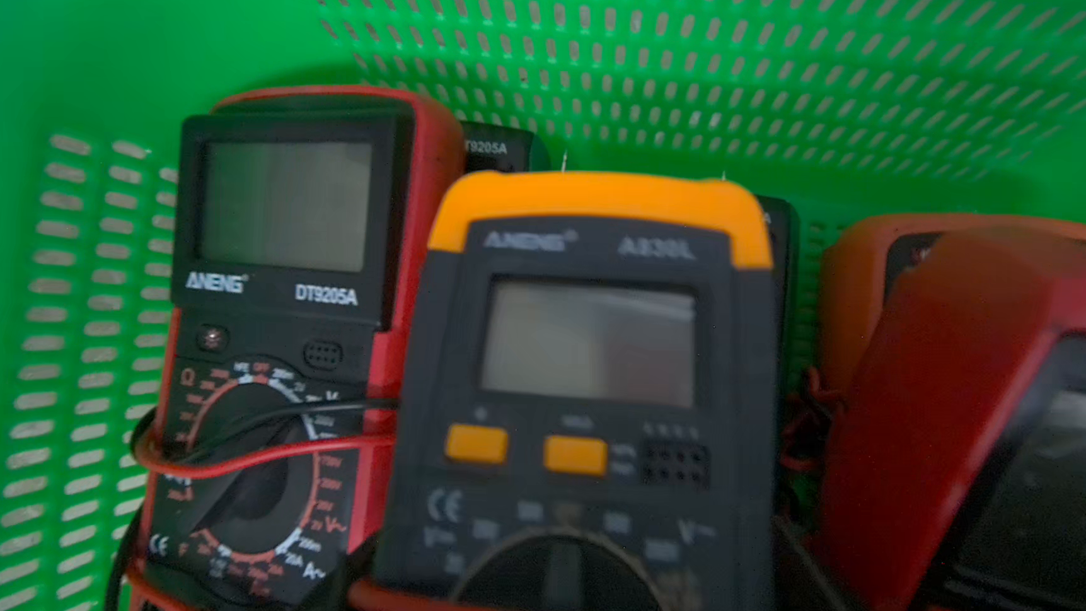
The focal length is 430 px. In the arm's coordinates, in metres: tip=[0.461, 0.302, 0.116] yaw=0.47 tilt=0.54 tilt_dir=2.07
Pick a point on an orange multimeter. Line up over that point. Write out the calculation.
Orange multimeter: at (884, 246)
Spot straight below the gripper: (582, 558)
Error right in the image: about 0.097 m
Error up in the image: about 0.075 m
Image right, in the arm's axes = (cos(yaw), sin(yaw)) = (cos(0.47), sin(0.47)) = (0.892, 0.453)
Image up, in the arm's axes = (-sin(yaw), cos(yaw)) = (-0.453, 0.892)
Move = error right * image right + error up * image up = 0.097 * (0.892, 0.453) + 0.075 * (-0.453, 0.892) = (0.053, 0.111) m
Target = tip + move = (0.461, 0.302) + (0.053, 0.111) = (0.514, 0.413) m
Distance to move = sqrt(0.053^2 + 0.111^2) = 0.123 m
Already lined up (within 0.02 m)? 0.123 >= 0.02, so no
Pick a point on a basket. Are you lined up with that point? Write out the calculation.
Basket: at (938, 75)
Spot straight below the gripper: (582, 558)
Error right in the image: about 0.103 m
Error up in the image: about 0.118 m
Image right, in the arm's axes = (cos(yaw), sin(yaw)) = (cos(0.47), sin(0.47)) = (0.892, 0.453)
Image up, in the arm's axes = (-sin(yaw), cos(yaw)) = (-0.453, 0.892)
Move = error right * image right + error up * image up = 0.103 * (0.892, 0.453) + 0.118 * (-0.453, 0.892) = (0.038, 0.152) m
Target = tip + move = (0.461, 0.302) + (0.038, 0.152) = (0.499, 0.454) m
Distance to move = sqrt(0.038^2 + 0.152^2) = 0.157 m
Lined up (within 0.02 m)? 0.157 >= 0.02, so no
